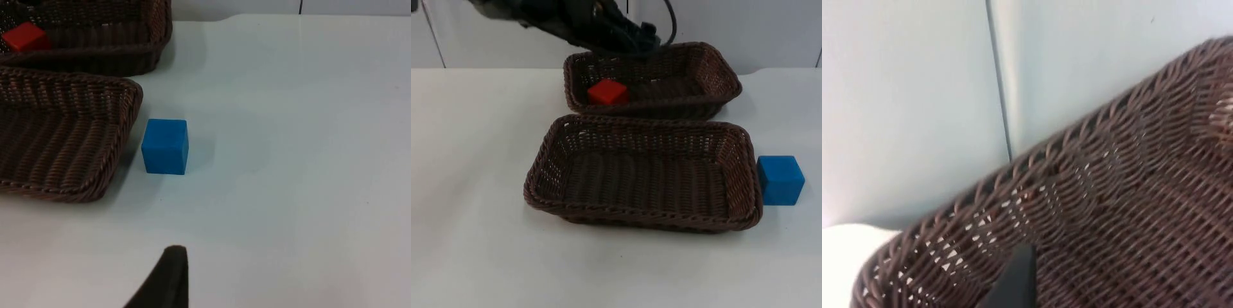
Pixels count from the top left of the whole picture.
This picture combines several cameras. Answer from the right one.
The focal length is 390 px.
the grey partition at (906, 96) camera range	22cm
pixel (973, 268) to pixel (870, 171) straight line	9cm
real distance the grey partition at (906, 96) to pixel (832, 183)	8cm
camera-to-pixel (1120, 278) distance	23cm
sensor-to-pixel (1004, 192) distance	21cm
